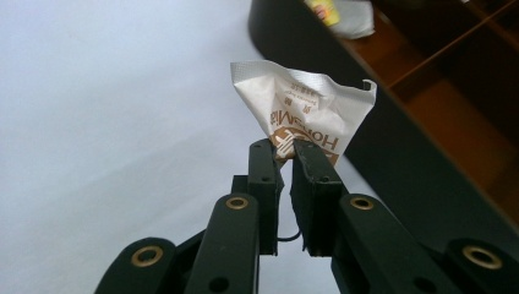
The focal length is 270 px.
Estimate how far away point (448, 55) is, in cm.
20.8
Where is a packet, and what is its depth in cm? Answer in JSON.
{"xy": [307, 108], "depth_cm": 10.1}
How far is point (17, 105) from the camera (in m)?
0.154
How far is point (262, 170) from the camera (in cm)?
8.0
